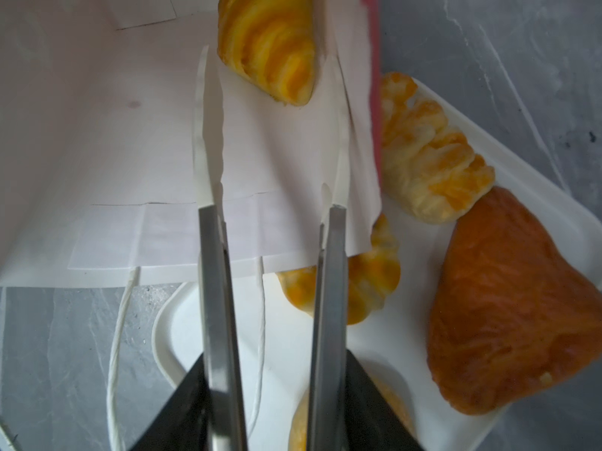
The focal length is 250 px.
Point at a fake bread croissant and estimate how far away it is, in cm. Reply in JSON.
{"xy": [268, 51], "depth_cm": 17.5}
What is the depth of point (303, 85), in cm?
18.0
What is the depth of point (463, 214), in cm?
17.0
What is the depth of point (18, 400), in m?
0.218
